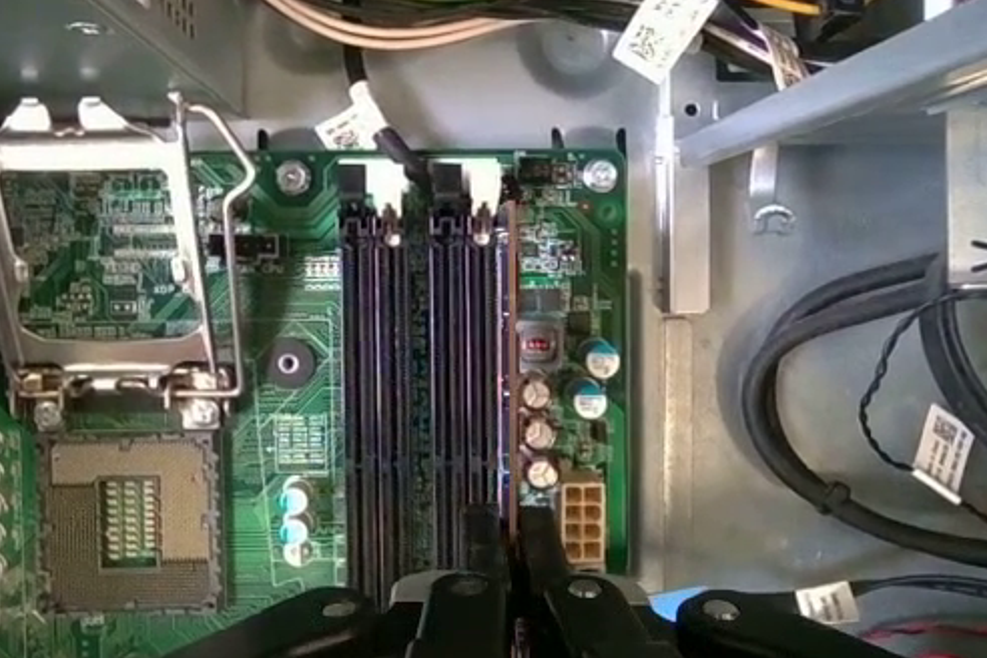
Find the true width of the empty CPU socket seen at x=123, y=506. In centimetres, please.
around 4.0 cm

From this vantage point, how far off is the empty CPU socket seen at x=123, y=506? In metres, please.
around 0.186 m

